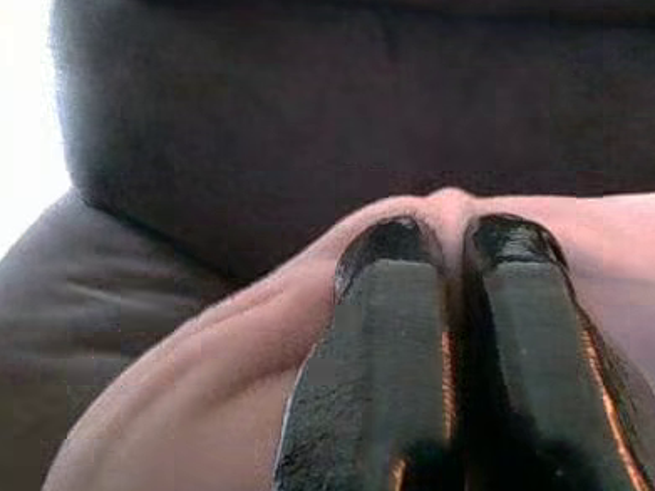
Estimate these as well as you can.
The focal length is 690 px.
Could you check which is nearer to the camera, the point at (315,305) or the point at (96,312)?
point at (315,305)
Please give distance of the point at (553,146) from the point at (315,305). Give it in cm. Digits only.
45.5
distance from camera to the point at (411,123), in cm? Digits only.
50.2
How far is the point at (32,299) from me, looking through this camera, in cm? Digits only.
48.0
What depth does the camera see the point at (453,109) at, in cm? Digits only.
50.2
I'd like the distance from the camera to the point at (49,223). Give it in cm. Digits only.
54.8
Judging from the image, how far is the point at (32,299) from the point at (96,312), in cm? Digits only.
4.4
From where this photo was taken, how far away is the point at (553,146), in cm? Digits only.
51.2
